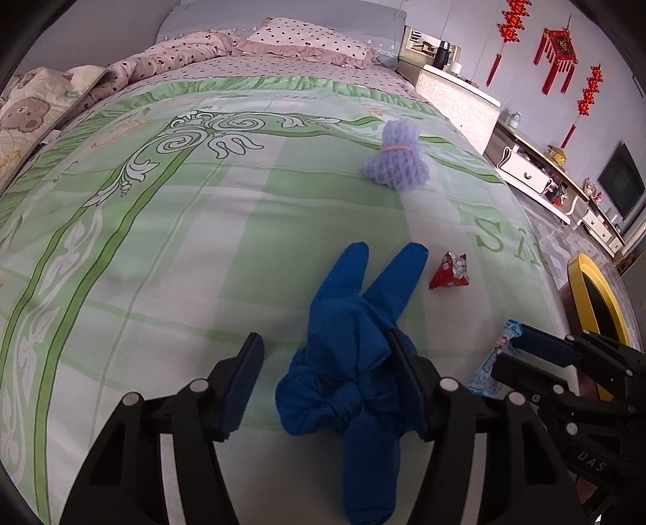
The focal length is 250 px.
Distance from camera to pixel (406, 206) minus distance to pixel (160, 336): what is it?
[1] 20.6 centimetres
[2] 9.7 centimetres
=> 2
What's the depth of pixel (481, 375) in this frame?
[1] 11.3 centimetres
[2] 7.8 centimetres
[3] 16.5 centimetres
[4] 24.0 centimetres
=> 1
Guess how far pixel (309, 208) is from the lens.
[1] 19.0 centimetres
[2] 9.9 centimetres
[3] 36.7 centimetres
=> 1
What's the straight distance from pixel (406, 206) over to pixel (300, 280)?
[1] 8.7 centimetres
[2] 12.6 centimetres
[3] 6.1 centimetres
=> 2
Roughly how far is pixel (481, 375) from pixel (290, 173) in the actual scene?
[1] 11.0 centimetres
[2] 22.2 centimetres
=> 2
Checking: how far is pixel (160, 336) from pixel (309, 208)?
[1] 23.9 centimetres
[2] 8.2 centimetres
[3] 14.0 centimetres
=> 3
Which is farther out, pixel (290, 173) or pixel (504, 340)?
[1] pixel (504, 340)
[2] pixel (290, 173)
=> 2
